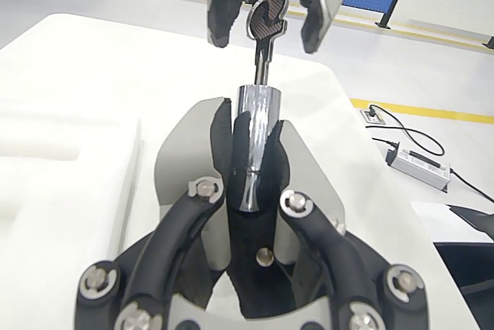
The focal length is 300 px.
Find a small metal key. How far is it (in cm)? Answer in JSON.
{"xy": [265, 18], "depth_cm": 14.2}
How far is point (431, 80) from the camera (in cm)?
229.6
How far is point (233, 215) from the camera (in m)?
0.111
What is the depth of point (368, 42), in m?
2.741
